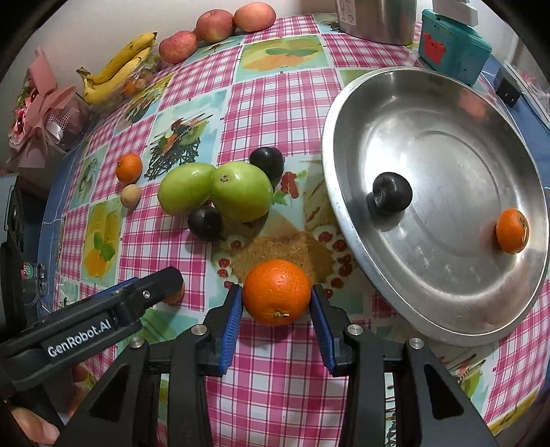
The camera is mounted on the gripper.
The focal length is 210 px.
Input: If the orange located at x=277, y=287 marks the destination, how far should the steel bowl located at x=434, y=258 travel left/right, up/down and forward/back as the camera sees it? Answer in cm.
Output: Left by 11.2 cm / down by 1.0 cm / back by 1.4 cm.
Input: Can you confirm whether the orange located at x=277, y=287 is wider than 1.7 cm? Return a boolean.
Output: True
